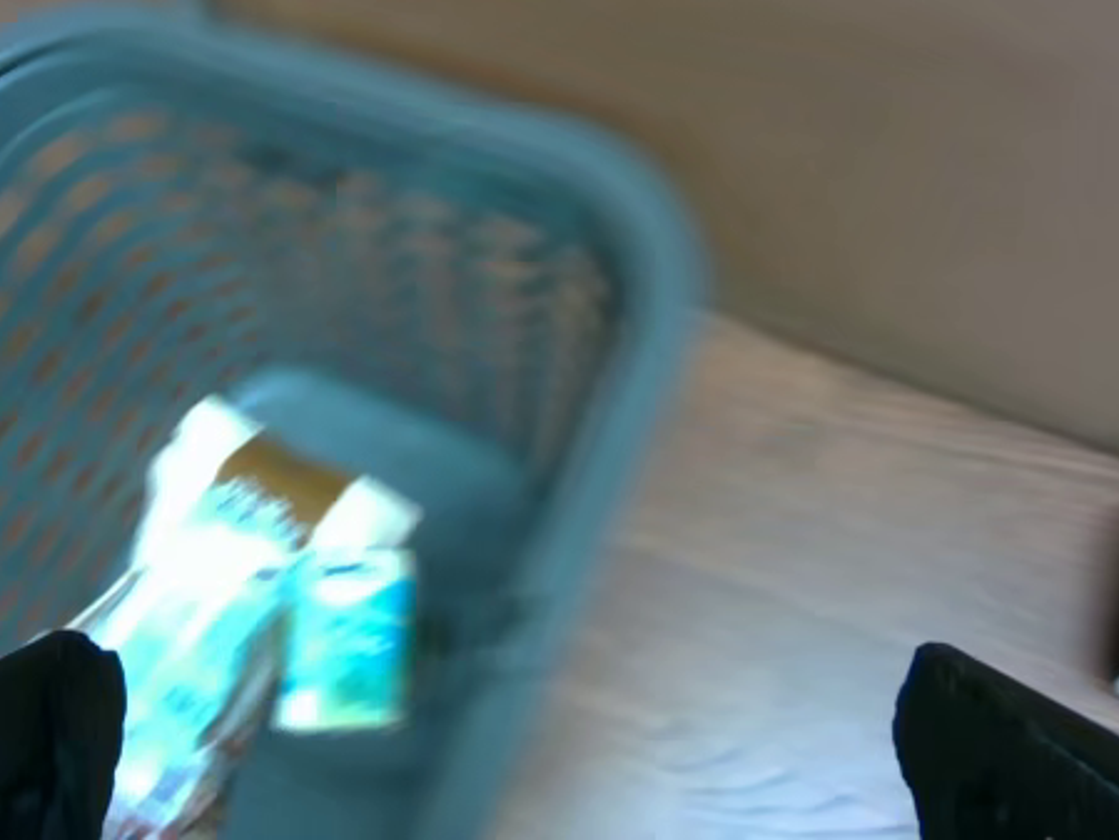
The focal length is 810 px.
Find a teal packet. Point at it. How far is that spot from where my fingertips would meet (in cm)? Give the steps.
Where the fingertips would meet: at (490, 680), depth ≈ 9.5 cm
Teal packet: at (355, 587), depth ≈ 35.7 cm
Ahead = object depth - fingertip depth = 35.7 - 9.5 = 26.2 cm
Right of the fingertips ≈ -6.2 cm
Down from the fingertips ≈ 5.2 cm
Distance = sqrt(ahead^2 + right^2 + down^2) = sqrt(26.2^2 + (-6.2)^2 + 5.2^2) = 27.4 cm
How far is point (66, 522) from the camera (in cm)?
42.8
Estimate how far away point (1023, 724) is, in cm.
7.4
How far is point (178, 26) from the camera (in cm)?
31.1
